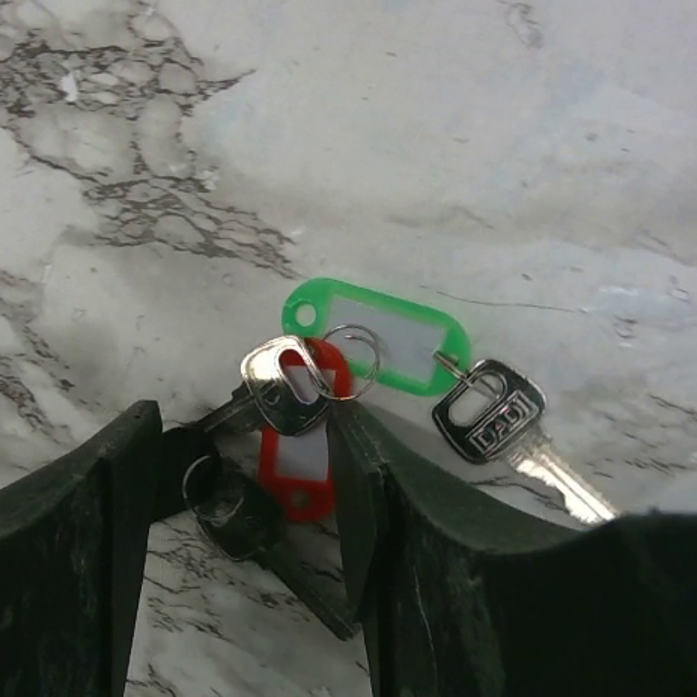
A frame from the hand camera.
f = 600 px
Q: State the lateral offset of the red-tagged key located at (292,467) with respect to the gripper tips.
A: 1.3 centimetres right
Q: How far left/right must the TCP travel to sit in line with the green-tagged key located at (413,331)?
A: 4.3 centimetres right
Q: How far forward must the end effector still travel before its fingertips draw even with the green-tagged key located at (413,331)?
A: 1.6 centimetres
